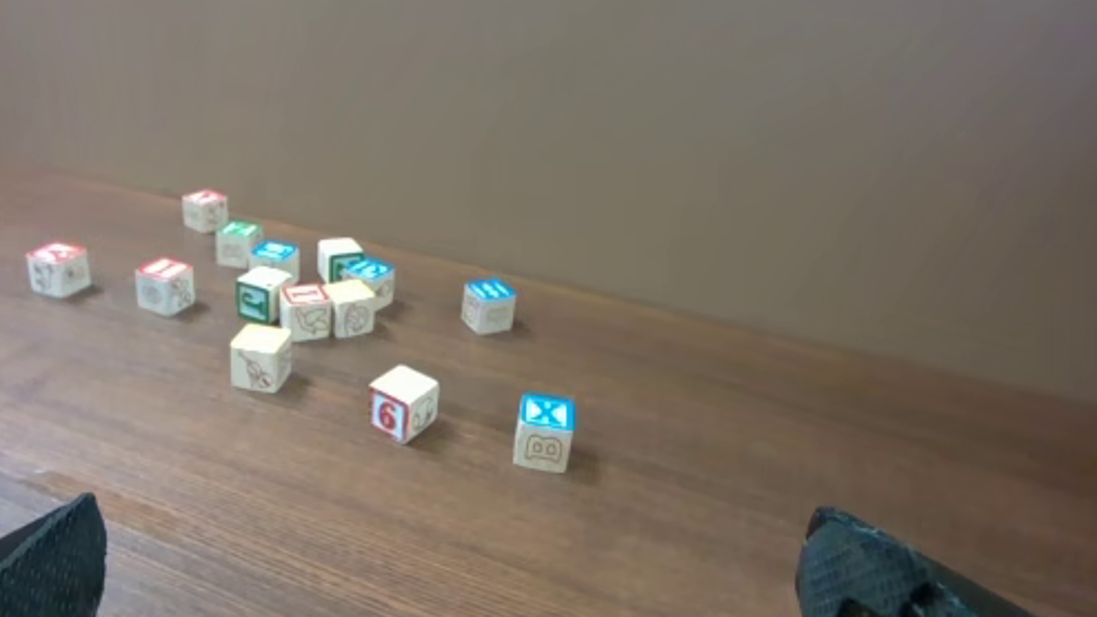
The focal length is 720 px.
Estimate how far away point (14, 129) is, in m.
0.79
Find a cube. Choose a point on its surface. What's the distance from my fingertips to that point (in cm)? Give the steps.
Where the fingertips would meet: pixel (451, 542), depth ≈ 9.5 cm
Cube: pixel (403, 389), depth ≈ 41.4 cm
Forward = object depth − fingertip depth = 41.4 − 9.5 = 31.9 cm
Right of the fingertips ≈ -2.8 cm
Down from the fingertips ≈ 2.9 cm
Straight-line distance = √(forward² + right² + down²) = √(31.9² + (-2.8)² + 2.9²) = 32.2 cm
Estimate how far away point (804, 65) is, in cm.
52.1
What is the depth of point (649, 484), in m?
0.40
